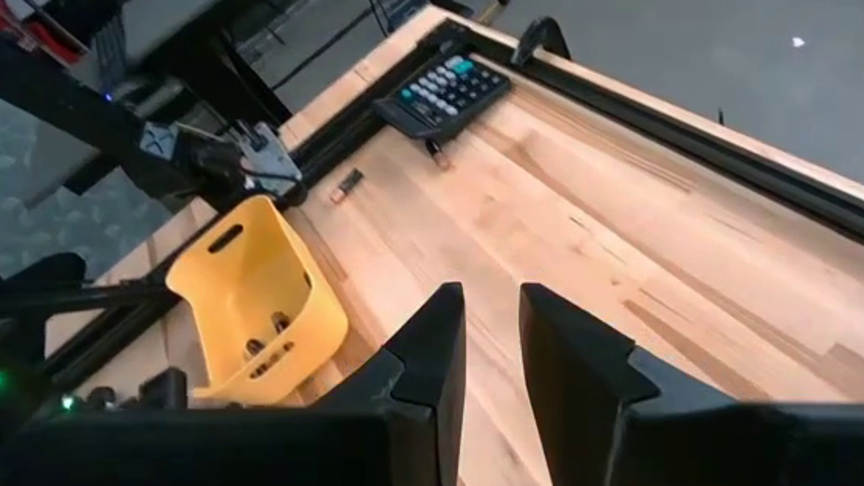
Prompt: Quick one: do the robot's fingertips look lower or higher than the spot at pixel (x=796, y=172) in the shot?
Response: lower

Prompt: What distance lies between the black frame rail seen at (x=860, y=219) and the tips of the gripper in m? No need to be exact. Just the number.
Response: 0.36

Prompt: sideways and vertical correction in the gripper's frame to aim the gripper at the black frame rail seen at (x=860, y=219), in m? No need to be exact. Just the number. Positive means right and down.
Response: 0.27, 0.07

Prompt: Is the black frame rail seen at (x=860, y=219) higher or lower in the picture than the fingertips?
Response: higher

